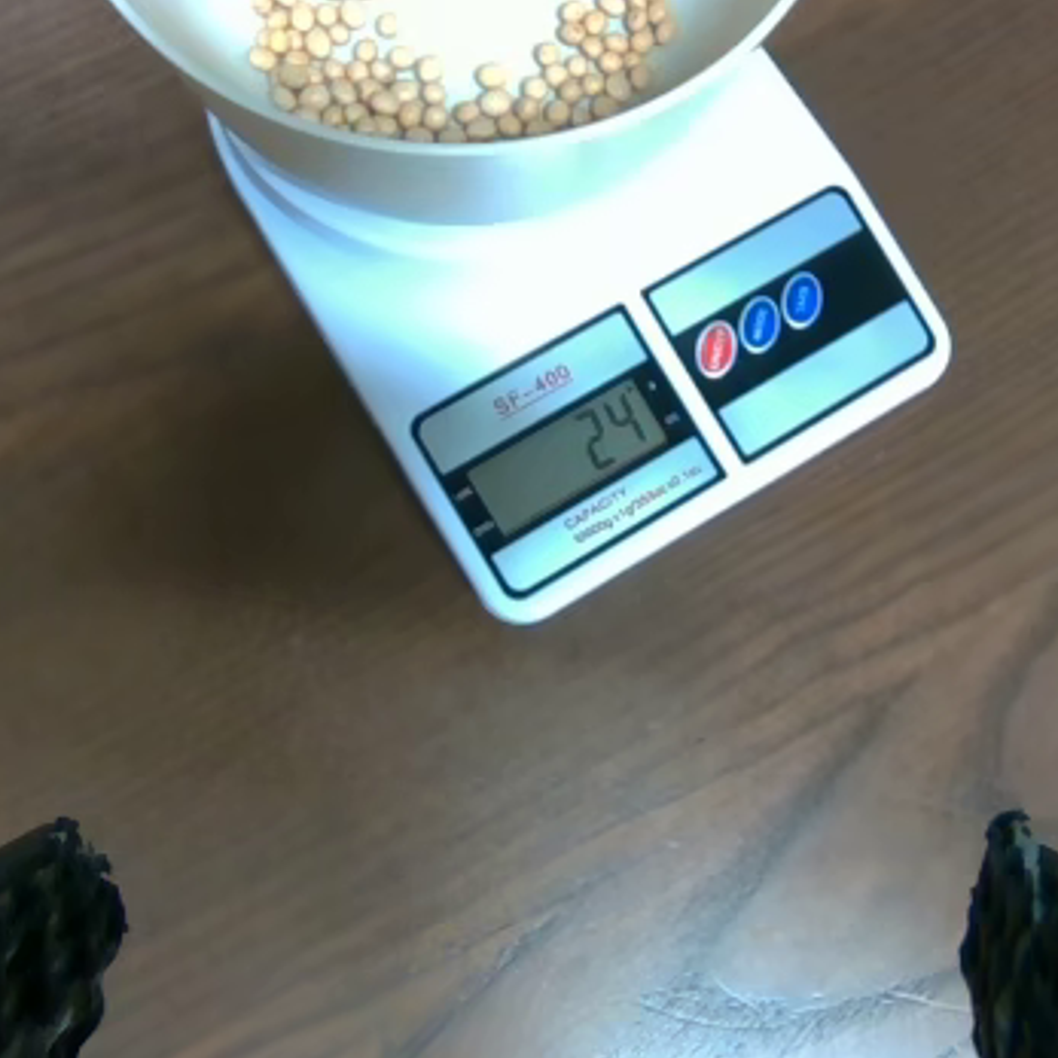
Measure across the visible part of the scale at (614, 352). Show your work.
Real span ≈ 15.2 cm
Edges: (355, 386), (810, 113)
Span in the image = √((810 - 355)² + (386 - 113)²) = 531 px
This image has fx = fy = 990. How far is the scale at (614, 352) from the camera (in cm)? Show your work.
Distance from the camera = focal length × real span / span in the image = 990 × 15.2 / 531 = 28.3 cm
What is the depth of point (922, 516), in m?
0.288
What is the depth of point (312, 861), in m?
0.261
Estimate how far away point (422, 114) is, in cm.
24.8
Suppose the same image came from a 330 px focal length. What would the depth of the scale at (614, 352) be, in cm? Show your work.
Distance from the camera = focal length × real span / span in the image = 330 × 15.2 / 531 = 9.4 cm
